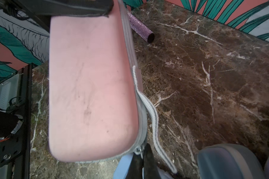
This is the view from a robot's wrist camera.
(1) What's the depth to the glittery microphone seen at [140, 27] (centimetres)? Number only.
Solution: 37.7
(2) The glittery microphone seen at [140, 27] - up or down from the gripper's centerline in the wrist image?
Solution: up
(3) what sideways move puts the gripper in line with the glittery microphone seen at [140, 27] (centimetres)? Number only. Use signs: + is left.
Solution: +0.7
